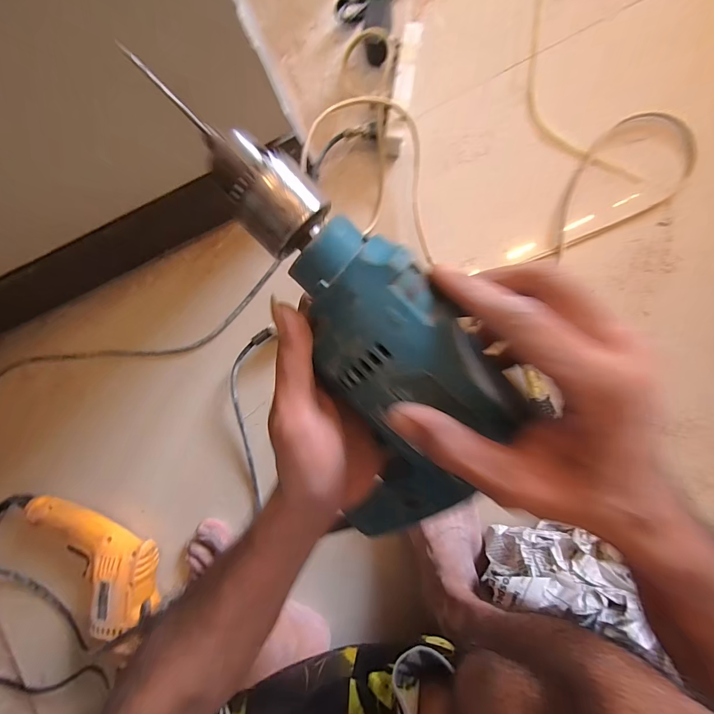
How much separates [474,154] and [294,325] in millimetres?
446

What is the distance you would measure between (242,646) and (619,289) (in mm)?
572

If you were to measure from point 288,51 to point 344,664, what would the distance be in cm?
76.7

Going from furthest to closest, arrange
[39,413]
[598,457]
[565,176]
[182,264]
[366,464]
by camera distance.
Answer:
1. [39,413]
2. [182,264]
3. [565,176]
4. [366,464]
5. [598,457]

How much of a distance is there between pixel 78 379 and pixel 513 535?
2.200ft

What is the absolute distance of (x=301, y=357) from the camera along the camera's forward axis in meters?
0.189

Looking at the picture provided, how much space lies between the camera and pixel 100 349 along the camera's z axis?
0.543 metres

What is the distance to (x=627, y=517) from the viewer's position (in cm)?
15.7

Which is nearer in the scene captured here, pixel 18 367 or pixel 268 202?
pixel 268 202

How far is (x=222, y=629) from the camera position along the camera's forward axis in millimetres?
248

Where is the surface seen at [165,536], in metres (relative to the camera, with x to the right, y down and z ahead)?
(-0.300, 0.281, 0.556)

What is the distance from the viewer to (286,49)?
1.631 ft

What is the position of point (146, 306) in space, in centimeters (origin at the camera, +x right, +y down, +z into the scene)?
(-31.6, -7.5, 53.4)

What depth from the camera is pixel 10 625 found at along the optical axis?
0.568 meters

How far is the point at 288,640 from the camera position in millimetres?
450

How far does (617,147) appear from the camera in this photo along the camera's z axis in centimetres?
46.4

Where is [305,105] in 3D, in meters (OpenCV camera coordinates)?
(-0.073, -0.359, 0.507)

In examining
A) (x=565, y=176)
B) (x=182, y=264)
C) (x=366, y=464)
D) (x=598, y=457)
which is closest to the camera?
(x=598, y=457)

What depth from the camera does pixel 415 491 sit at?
0.243 meters

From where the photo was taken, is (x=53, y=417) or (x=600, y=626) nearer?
(x=600, y=626)

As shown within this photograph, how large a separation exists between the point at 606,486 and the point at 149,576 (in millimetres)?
592

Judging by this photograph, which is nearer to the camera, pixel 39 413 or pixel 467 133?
pixel 467 133

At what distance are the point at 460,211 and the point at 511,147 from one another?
105 mm
